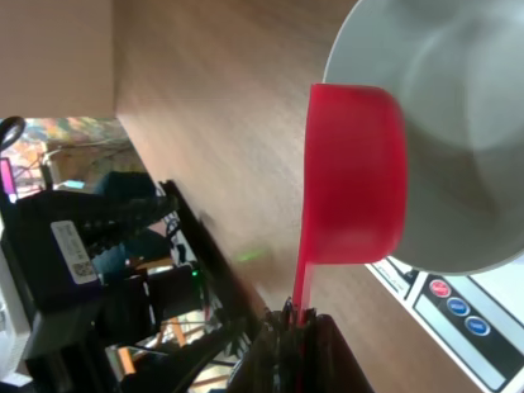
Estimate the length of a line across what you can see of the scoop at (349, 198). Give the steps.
True span ≈ 2.8 cm
Endpoints: (304, 195), (404, 203)
Apparent span = √((404 − 304)² + (203 − 195)²) = 100 px
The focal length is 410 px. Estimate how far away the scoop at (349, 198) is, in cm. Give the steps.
Distance from the camera = focal length × true span / apparent span = 410 × 2.8 / 100 = 11.5 cm
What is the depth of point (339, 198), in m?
0.111
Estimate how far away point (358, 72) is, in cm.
20.1
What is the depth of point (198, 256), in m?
0.561
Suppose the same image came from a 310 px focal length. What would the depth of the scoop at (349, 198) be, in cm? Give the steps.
Distance from the camera = focal length × true span / apparent span = 310 × 2.8 / 100 = 8.7 cm
